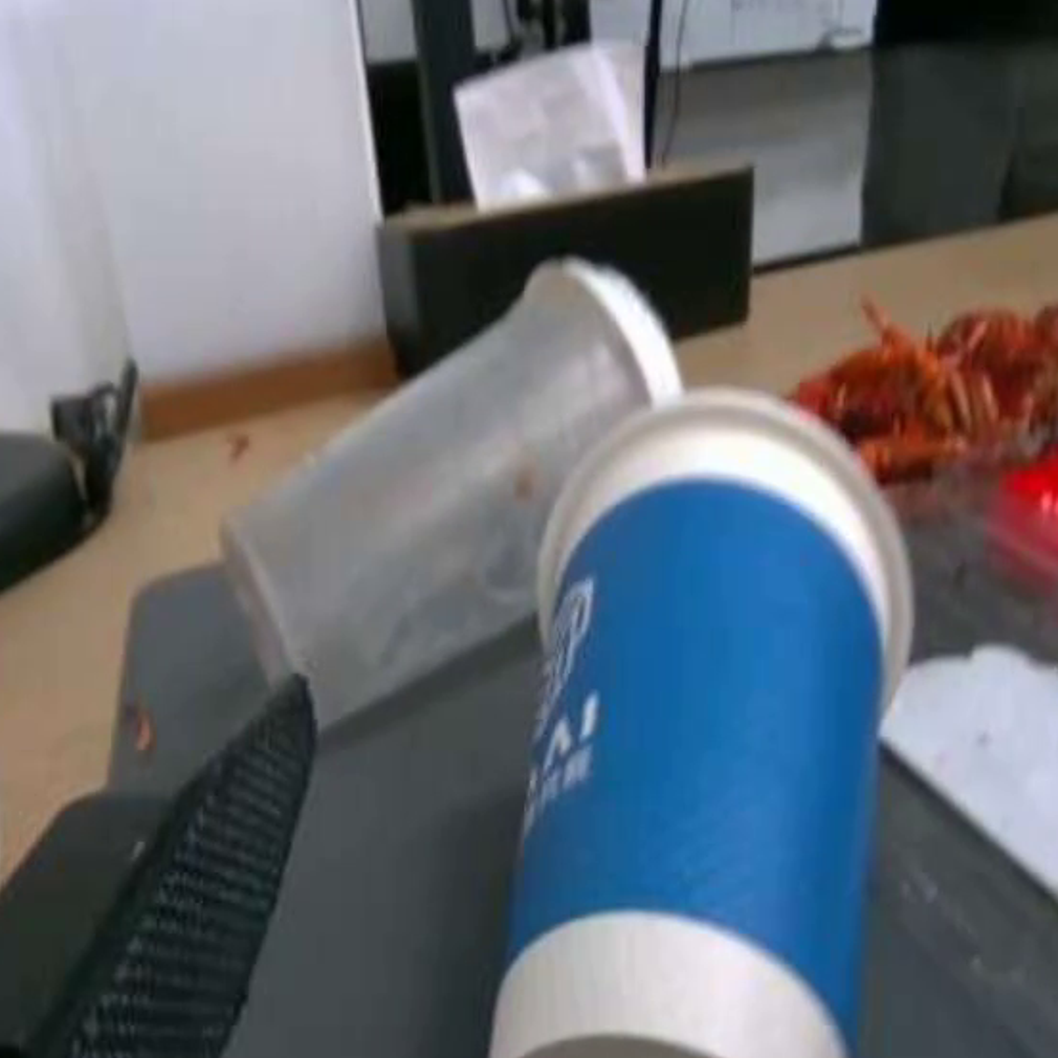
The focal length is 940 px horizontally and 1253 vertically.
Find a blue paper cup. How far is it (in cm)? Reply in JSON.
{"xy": [722, 555], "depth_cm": 19.1}
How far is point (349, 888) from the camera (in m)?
0.249
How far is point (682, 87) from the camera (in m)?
2.733
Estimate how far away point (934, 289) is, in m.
0.677
